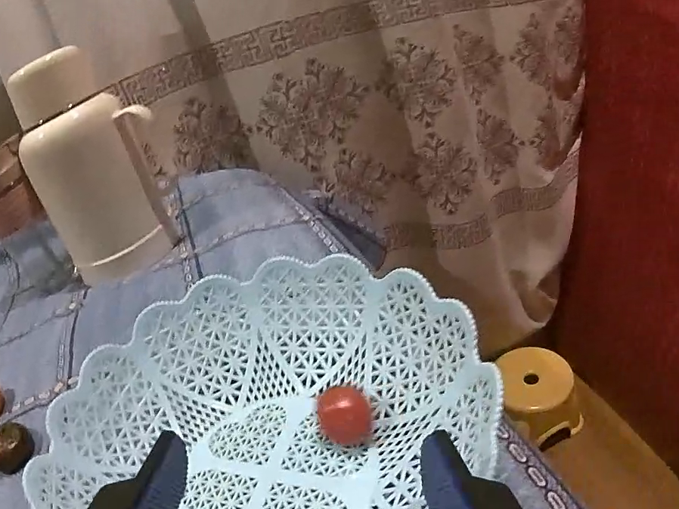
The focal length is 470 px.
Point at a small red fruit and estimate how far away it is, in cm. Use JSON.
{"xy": [344, 412], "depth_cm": 21.4}
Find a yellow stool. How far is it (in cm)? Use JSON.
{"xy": [537, 381], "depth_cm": 91.9}
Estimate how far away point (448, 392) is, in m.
0.196
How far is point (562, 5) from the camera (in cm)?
63.6
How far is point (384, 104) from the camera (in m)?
0.686
